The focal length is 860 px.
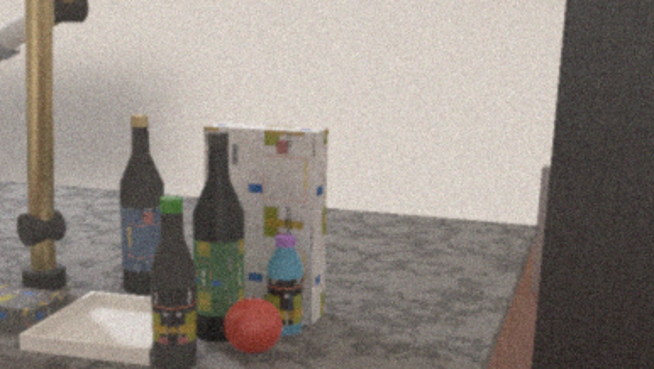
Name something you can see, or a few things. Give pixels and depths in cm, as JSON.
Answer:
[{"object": "tray", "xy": [97, 325], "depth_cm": 127.7}, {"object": "box", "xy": [0, 305], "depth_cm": 125.5}, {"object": "bottle", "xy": [217, 244], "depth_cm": 120.5}]

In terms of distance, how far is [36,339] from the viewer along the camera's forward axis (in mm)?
1170

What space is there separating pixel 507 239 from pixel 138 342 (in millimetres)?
967

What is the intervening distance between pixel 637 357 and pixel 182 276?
6.384 feet

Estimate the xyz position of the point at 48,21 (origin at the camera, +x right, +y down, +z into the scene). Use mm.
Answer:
(-443, -258, 1366)

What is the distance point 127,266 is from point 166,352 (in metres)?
0.37

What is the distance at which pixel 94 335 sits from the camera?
48.59 inches

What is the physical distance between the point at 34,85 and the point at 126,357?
50.2 cm

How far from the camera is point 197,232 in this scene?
1.21 metres

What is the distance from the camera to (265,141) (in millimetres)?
1292

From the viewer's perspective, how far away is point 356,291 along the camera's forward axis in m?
1.49

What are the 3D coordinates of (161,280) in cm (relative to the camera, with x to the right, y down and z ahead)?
(-21.5, 12.4, 109.6)

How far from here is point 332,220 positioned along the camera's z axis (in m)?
2.05

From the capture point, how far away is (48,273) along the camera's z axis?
1443 mm

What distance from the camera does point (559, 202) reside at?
262.5 centimetres
